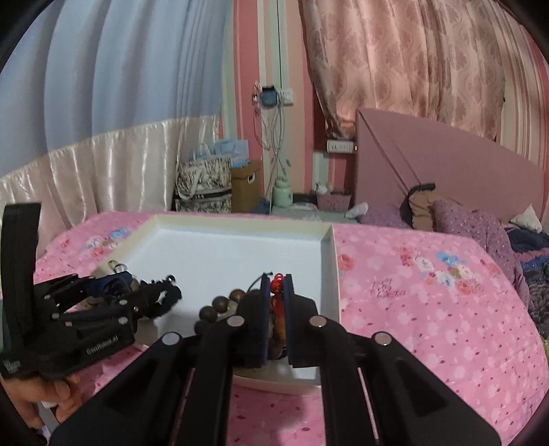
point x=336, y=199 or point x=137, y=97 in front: point x=137, y=97
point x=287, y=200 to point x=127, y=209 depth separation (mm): 569
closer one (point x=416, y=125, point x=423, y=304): point x=423, y=304
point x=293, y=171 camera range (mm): 1201
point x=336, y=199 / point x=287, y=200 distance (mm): 285
